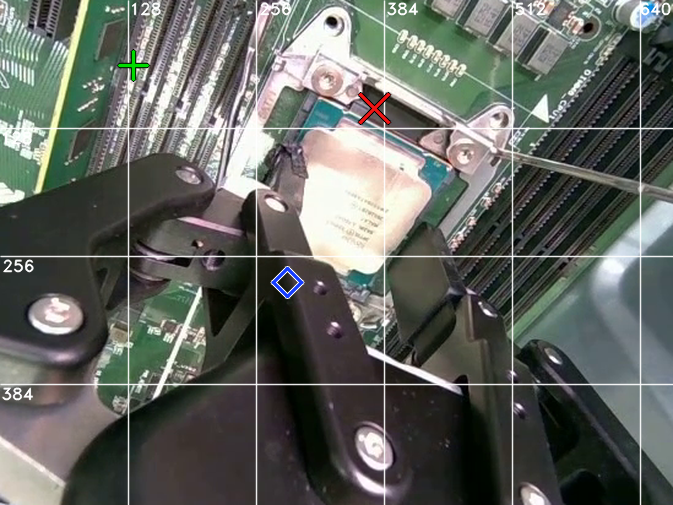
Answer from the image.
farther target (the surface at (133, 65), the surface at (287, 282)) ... surface at (133, 65)
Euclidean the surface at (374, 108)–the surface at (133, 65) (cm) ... 7.0
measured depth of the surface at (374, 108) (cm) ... 14.4
